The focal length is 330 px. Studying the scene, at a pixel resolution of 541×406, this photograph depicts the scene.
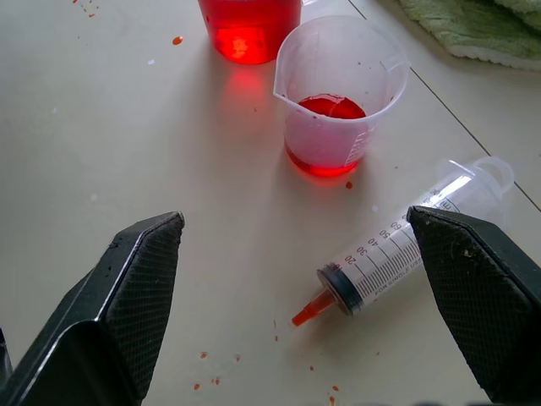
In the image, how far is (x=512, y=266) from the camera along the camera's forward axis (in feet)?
0.208

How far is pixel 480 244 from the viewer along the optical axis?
0.071 metres

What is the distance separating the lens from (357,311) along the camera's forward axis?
214 mm

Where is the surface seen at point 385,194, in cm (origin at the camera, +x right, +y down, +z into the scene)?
(9.3, -0.6, 26.7)

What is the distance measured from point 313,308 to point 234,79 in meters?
0.216

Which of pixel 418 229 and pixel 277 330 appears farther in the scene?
pixel 277 330

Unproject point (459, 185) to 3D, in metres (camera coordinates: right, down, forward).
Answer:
(0.142, -0.013, 0.246)

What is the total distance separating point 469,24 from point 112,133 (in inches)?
13.24

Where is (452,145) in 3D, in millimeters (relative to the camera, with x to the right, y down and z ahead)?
(155, -49, 279)

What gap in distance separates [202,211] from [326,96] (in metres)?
0.134

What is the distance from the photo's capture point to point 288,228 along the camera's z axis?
261 millimetres

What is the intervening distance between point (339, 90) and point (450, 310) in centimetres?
21.1

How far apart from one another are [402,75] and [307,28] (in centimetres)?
7.3

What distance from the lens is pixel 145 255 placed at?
0.073 metres

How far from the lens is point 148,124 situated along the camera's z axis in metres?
0.300

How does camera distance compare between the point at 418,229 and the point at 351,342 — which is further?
the point at 351,342

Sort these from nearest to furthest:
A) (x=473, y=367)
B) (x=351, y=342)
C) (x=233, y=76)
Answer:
(x=473, y=367) < (x=351, y=342) < (x=233, y=76)

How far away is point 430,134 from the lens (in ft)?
0.930

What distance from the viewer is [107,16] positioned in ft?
1.140

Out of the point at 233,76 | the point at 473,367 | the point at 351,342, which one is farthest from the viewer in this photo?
the point at 233,76

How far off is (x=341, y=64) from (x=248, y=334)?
0.210 m

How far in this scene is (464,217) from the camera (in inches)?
3.20

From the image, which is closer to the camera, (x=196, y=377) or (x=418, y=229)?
(x=418, y=229)
